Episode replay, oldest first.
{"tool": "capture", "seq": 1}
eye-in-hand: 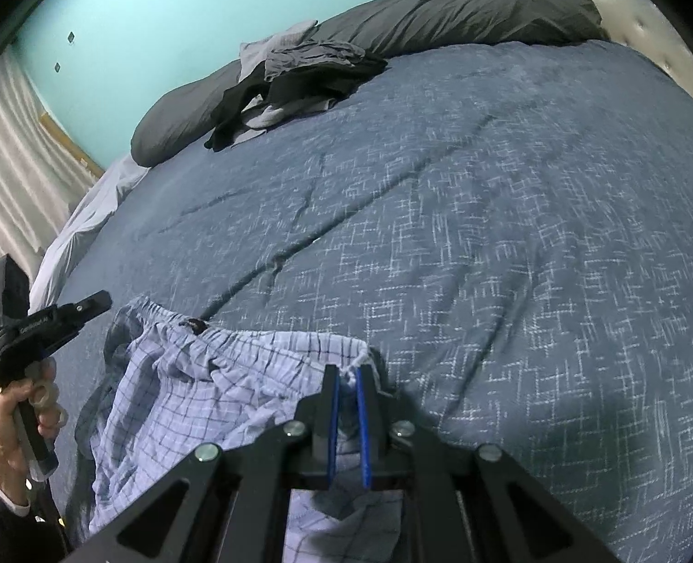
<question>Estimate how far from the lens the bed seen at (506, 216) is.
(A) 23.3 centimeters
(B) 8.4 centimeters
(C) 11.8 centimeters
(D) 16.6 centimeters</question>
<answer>(D) 16.6 centimeters</answer>
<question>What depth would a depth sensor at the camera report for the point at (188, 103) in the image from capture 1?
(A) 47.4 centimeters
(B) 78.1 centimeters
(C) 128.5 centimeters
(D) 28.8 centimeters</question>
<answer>(B) 78.1 centimeters</answer>
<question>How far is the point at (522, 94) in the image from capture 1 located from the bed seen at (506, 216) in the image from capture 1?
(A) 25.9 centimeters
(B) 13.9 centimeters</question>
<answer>(A) 25.9 centimeters</answer>
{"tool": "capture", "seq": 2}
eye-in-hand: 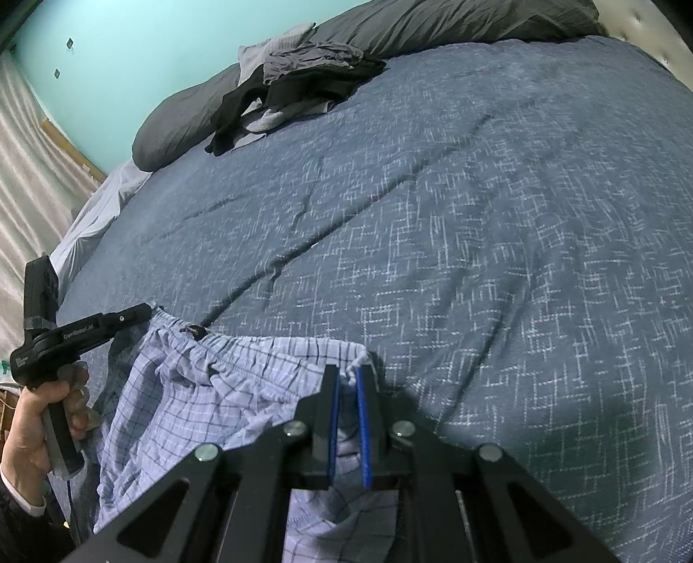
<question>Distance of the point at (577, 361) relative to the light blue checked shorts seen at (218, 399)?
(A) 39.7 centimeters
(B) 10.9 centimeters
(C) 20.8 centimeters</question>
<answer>(C) 20.8 centimeters</answer>
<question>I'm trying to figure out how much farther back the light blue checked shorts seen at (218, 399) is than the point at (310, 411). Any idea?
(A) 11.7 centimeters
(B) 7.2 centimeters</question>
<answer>(B) 7.2 centimeters</answer>
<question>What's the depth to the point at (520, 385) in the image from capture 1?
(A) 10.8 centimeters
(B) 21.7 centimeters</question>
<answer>(A) 10.8 centimeters</answer>
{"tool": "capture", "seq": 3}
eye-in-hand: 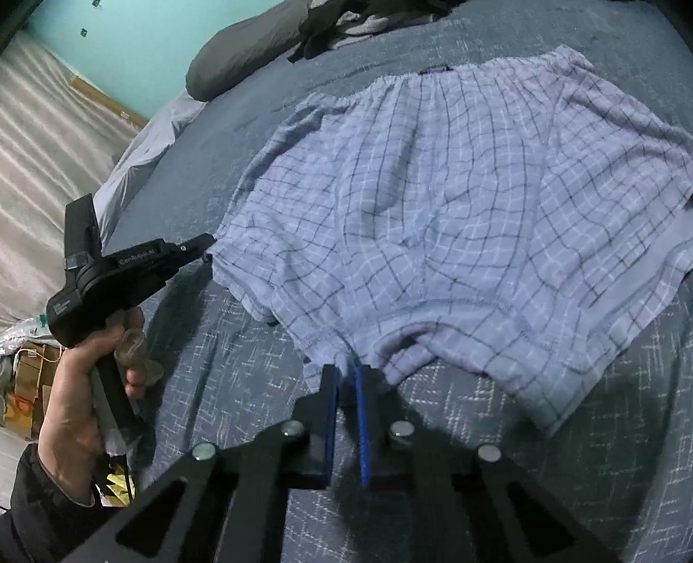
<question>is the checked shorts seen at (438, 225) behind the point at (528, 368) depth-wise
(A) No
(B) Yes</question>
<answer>(B) Yes</answer>
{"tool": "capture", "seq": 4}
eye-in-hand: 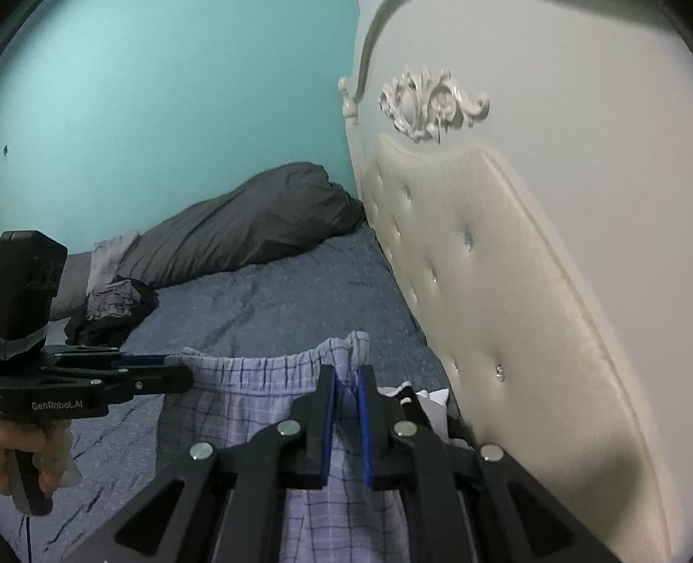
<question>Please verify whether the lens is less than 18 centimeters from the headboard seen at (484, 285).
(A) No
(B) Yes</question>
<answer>(A) No</answer>
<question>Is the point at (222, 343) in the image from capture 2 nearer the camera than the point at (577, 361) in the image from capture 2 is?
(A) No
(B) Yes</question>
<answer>(A) No</answer>
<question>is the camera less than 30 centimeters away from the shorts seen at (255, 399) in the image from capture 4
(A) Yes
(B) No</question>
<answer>(A) Yes</answer>
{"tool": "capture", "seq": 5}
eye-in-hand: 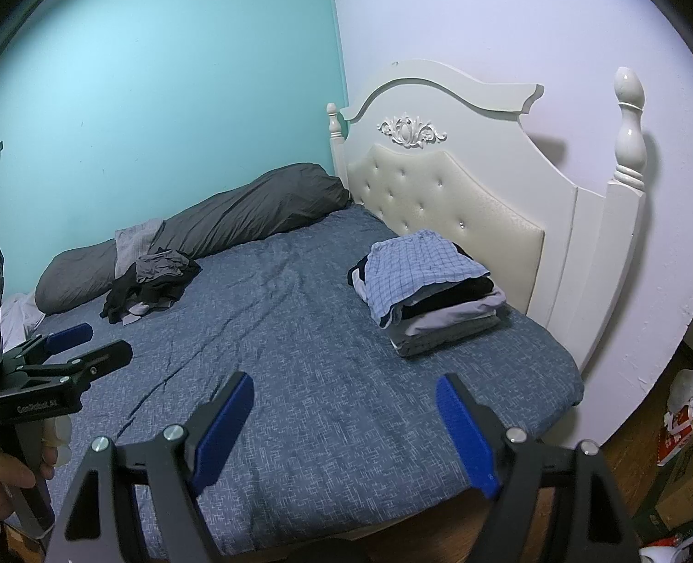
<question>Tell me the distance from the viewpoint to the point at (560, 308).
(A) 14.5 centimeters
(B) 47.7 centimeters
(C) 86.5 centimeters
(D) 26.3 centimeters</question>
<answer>(B) 47.7 centimeters</answer>
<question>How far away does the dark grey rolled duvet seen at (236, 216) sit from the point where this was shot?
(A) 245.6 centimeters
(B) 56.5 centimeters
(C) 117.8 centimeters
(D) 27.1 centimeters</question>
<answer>(C) 117.8 centimeters</answer>
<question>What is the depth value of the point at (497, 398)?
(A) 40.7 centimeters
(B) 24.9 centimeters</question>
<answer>(A) 40.7 centimeters</answer>
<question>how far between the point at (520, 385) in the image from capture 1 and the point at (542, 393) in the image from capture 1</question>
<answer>1.2 centimeters</answer>
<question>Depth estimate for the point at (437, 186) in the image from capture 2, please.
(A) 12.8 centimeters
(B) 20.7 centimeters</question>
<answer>(B) 20.7 centimeters</answer>
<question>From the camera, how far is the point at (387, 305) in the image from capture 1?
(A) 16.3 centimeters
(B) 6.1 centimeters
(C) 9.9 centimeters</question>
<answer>(A) 16.3 centimeters</answer>
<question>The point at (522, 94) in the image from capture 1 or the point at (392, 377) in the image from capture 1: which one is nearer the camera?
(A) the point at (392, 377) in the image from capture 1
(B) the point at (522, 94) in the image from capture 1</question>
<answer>(A) the point at (392, 377) in the image from capture 1</answer>
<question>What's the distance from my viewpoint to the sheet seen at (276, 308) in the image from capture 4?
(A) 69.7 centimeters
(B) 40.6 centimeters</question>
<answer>(A) 69.7 centimeters</answer>
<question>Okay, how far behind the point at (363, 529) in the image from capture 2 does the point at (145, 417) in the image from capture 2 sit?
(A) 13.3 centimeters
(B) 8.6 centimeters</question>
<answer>(B) 8.6 centimeters</answer>
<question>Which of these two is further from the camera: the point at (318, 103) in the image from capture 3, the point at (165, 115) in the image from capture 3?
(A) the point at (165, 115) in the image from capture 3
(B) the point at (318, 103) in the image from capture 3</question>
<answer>(A) the point at (165, 115) in the image from capture 3</answer>
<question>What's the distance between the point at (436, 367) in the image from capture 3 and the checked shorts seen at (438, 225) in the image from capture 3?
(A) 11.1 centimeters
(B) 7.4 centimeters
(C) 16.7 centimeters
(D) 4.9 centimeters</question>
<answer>(B) 7.4 centimeters</answer>
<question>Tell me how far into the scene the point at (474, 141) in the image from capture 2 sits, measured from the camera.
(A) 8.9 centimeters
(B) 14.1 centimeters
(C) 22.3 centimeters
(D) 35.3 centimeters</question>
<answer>(C) 22.3 centimeters</answer>
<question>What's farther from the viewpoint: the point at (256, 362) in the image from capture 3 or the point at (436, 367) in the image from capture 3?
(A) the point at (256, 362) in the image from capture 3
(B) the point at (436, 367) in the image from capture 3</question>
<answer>(A) the point at (256, 362) in the image from capture 3</answer>
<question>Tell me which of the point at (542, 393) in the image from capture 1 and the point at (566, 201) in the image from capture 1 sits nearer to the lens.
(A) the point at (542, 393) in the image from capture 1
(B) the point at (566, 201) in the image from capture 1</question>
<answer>(A) the point at (542, 393) in the image from capture 1</answer>
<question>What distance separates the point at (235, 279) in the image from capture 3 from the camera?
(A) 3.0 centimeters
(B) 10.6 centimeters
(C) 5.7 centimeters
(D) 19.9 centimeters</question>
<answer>(D) 19.9 centimeters</answer>
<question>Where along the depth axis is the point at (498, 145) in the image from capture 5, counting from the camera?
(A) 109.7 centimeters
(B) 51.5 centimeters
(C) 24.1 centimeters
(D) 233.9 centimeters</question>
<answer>(B) 51.5 centimeters</answer>
